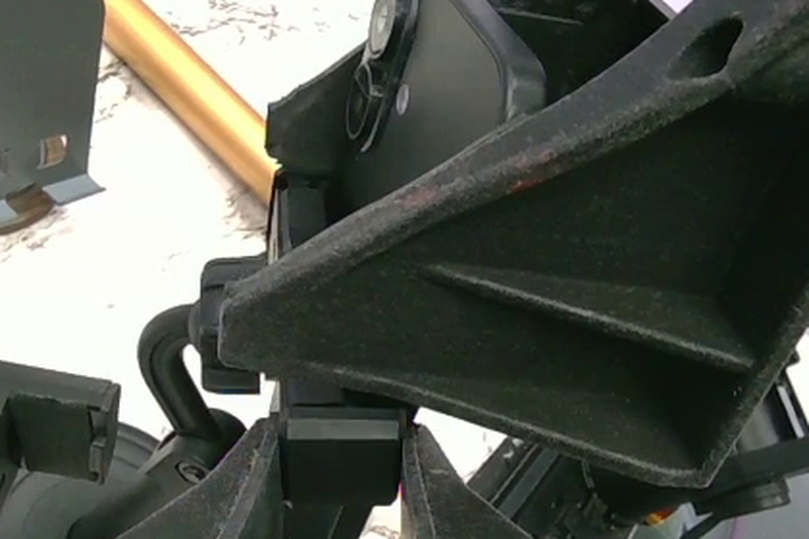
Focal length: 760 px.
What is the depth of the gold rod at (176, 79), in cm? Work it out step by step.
Physical size ≈ 3.3 cm
Opposite edges: (157, 97), (201, 56)
Apparent size = sqrt((201 - 157)^2 + (97 - 56)^2) = 60 px
Depth = focal length * physical size / apparent size = 760 * 3.3 / 60 = 41.8 cm
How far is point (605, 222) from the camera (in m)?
0.105
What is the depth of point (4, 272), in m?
0.341
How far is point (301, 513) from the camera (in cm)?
15.6
